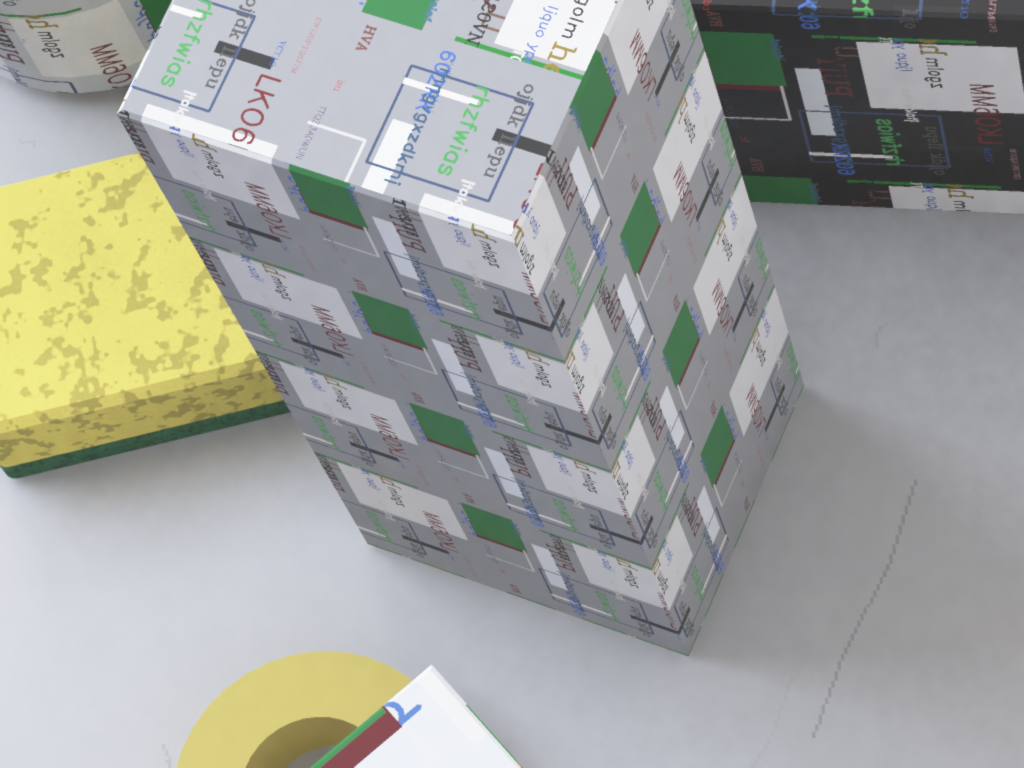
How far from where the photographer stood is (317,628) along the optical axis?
93.3 centimetres

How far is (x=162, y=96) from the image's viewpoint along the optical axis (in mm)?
746

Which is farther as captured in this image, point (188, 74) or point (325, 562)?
point (325, 562)

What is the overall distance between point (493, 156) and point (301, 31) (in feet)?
0.14

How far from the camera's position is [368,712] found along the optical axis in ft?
2.96

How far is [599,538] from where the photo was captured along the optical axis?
862 mm

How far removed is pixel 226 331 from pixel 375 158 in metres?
0.20

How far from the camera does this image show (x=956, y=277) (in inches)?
36.95

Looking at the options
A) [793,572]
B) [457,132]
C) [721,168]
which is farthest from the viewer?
[793,572]

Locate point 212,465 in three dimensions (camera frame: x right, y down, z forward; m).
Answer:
(-0.066, 0.018, 0.952)

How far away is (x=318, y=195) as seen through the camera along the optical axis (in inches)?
29.25

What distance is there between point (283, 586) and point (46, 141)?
126 mm

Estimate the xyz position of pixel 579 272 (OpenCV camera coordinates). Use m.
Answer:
(0.012, -0.020, 0.762)

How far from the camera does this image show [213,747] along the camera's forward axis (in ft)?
2.97

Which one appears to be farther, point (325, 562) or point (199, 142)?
point (325, 562)

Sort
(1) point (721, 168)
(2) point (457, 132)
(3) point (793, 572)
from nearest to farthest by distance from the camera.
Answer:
(2) point (457, 132), (1) point (721, 168), (3) point (793, 572)

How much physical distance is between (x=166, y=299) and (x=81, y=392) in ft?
0.09

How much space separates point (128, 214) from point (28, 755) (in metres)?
0.12

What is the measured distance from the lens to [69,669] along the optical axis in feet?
3.08

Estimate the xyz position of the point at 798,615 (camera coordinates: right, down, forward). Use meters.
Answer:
(0.060, 0.049, 0.915)

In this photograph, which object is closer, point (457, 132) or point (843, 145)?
point (457, 132)

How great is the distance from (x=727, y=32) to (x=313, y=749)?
17.7cm

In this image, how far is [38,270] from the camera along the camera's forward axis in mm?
947
